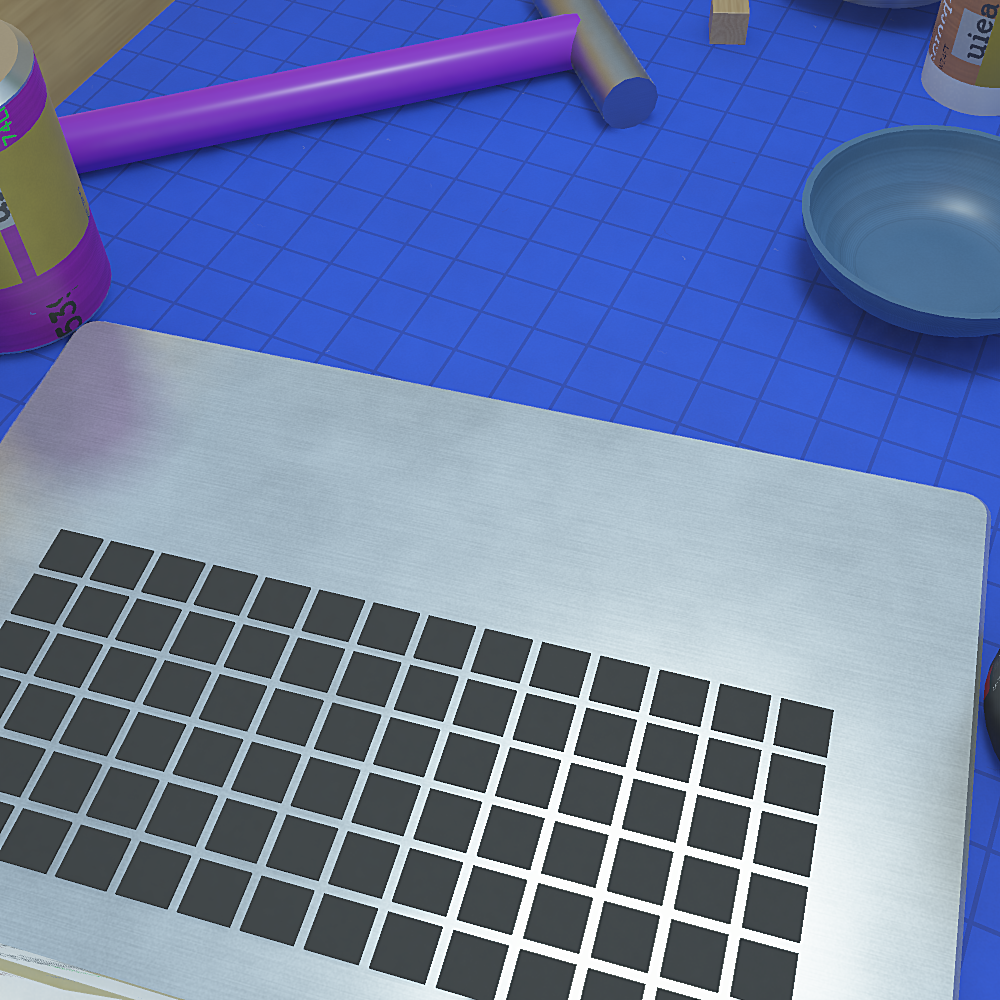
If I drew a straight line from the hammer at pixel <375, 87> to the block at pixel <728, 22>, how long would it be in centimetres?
roughly 17.6 cm
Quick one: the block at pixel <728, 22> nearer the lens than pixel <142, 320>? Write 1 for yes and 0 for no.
0
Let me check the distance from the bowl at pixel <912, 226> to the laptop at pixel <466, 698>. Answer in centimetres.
roughly 29.0 cm
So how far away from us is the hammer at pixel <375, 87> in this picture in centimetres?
roughly 57.5 cm
